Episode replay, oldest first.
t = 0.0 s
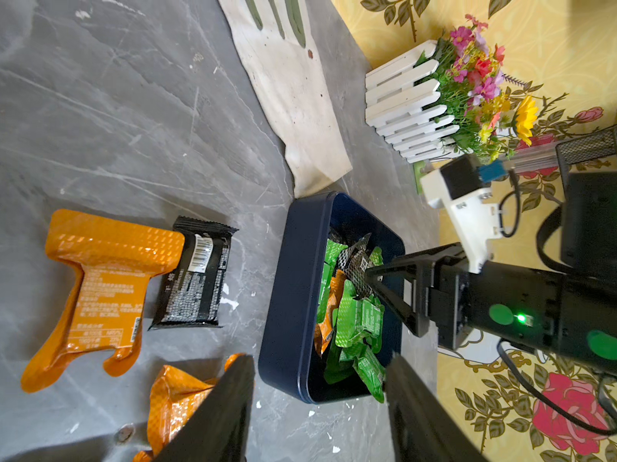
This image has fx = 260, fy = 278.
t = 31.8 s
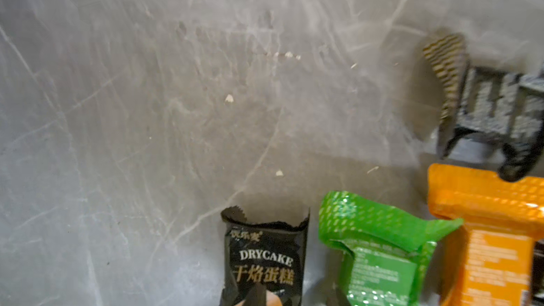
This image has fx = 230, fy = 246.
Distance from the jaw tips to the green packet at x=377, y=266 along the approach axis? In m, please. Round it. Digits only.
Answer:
0.02
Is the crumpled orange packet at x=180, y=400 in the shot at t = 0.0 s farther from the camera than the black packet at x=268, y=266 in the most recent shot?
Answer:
yep
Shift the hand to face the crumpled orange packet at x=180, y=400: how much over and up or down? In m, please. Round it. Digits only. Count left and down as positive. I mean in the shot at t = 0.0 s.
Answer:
[+0.09, +0.09]
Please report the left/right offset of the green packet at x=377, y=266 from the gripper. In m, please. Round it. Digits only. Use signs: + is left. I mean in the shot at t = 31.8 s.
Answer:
-0.04
